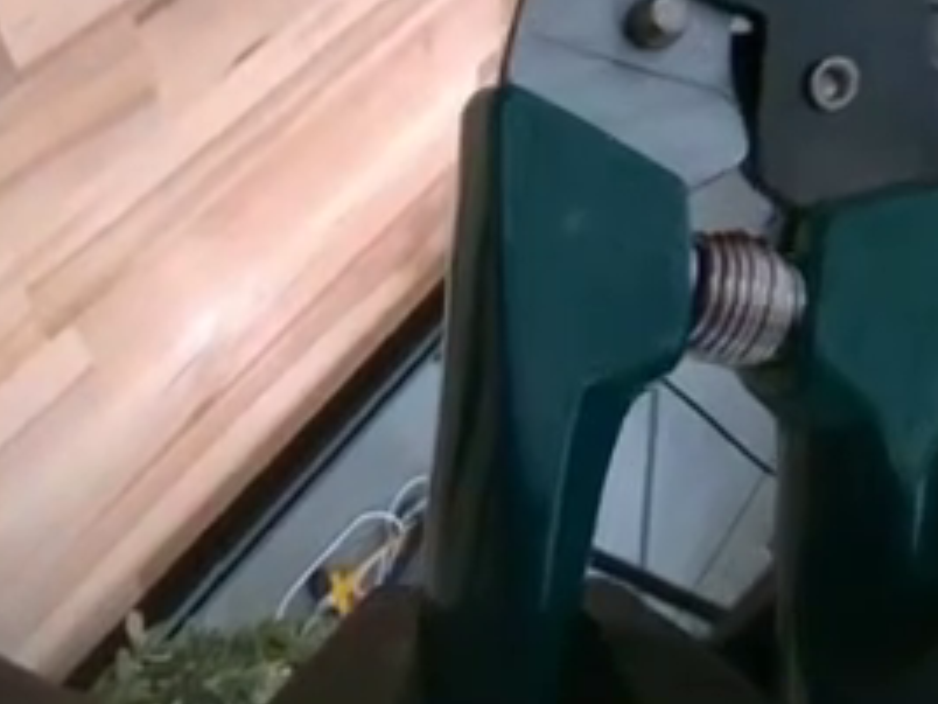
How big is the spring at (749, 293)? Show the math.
True size ≈ 1.1 cm
Edge pixels: (744, 366), (753, 237)
Size in the image = √((753 - 744)² + (366 - 237)²) = 129 px
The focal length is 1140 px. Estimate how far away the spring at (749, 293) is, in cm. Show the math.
Distance = focal length × true size / size in the image = 1140 × 1.1 / 129 = 9.7 cm
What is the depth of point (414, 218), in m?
0.59
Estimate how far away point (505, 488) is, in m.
0.09
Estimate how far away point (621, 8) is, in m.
0.09
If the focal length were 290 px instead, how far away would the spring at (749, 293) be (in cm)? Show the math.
Distance = focal length × true size / size in the image = 290 × 1.1 / 129 = 2.5 cm
